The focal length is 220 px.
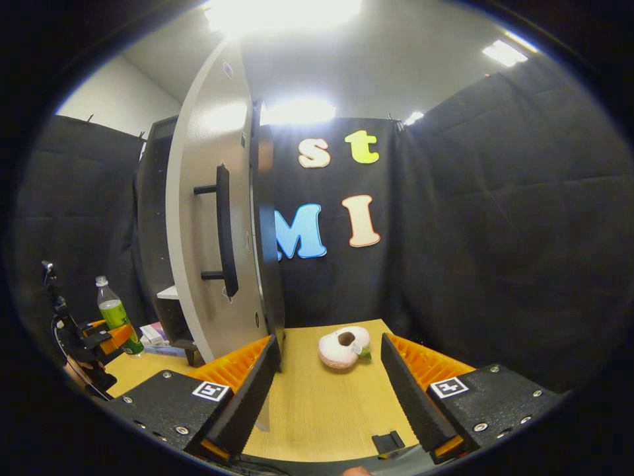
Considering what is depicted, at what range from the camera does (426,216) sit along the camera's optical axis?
0.824 metres

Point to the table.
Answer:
(327,410)

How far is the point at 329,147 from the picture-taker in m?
1.038

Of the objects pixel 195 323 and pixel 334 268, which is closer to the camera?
pixel 195 323

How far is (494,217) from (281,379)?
0.906 metres

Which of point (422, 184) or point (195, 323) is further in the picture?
point (422, 184)

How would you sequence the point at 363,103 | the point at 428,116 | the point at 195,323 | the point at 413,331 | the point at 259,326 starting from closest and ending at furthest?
the point at 195,323
the point at 259,326
the point at 428,116
the point at 413,331
the point at 363,103

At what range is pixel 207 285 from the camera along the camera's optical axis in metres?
0.191

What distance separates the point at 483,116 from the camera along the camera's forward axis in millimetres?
455

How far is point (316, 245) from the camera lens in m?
0.998

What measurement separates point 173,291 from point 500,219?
3.586 ft

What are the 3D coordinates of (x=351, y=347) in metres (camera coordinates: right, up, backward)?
(0.098, -0.371, -0.550)

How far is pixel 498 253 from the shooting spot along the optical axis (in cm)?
49.2

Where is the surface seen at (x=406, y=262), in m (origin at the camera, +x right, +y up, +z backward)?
(0.424, -0.129, -0.933)

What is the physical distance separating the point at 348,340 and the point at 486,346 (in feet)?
1.675

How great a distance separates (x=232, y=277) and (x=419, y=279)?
33.98 inches

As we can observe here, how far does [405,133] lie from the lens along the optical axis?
0.921 metres

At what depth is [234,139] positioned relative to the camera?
30.5cm
